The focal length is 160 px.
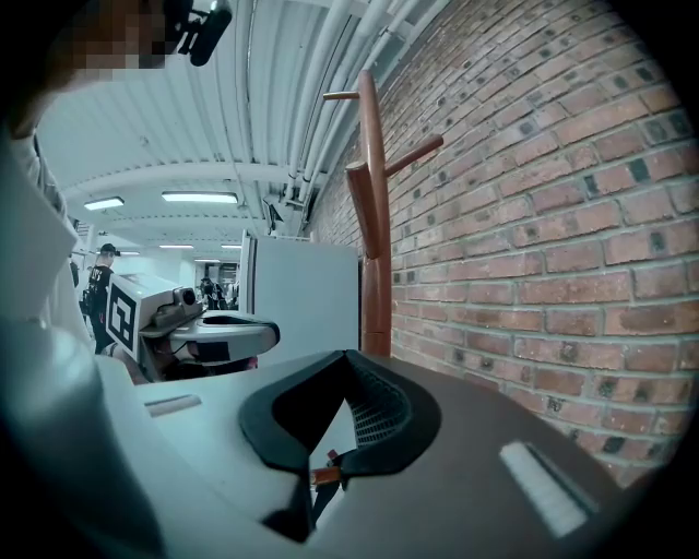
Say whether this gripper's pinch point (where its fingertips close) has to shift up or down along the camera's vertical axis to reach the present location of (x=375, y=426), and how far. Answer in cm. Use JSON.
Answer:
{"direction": "down", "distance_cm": 3.2}

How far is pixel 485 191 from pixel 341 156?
1.446 metres

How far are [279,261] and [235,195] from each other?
205.7 centimetres

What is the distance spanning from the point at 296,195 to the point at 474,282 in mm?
2456

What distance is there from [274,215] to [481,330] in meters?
2.433

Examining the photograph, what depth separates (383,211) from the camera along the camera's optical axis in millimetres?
174

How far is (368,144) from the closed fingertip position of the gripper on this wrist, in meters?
0.241

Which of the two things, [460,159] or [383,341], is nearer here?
[383,341]

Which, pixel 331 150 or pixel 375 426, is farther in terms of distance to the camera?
pixel 331 150

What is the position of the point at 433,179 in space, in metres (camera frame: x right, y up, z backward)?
(0.270, 0.309, -0.460)

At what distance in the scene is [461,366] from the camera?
0.360 meters

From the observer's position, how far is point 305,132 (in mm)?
1044

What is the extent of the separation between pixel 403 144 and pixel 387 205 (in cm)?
64.9

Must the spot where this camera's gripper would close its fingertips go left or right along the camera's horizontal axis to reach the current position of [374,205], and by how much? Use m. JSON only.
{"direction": "right", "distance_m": 0.026}

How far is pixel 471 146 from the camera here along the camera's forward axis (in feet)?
1.049

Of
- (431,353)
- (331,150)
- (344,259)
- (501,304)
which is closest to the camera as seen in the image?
(501,304)

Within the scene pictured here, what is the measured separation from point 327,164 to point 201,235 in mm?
3801

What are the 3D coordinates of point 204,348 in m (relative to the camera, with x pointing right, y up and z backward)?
(-0.129, -0.067, -0.111)

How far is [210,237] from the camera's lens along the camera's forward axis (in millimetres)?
3360

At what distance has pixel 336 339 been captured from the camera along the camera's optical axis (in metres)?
0.750

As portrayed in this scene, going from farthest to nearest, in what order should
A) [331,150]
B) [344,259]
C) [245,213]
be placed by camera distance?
[245,213] > [331,150] > [344,259]

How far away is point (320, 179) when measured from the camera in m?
2.057

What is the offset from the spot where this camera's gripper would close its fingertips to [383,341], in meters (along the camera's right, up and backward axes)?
(0.041, -0.016, -0.053)

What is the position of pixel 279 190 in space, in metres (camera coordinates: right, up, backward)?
(-1.201, 1.415, -2.481)

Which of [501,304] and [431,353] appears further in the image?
[431,353]

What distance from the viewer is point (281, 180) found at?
2013 millimetres

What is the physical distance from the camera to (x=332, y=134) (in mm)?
1064
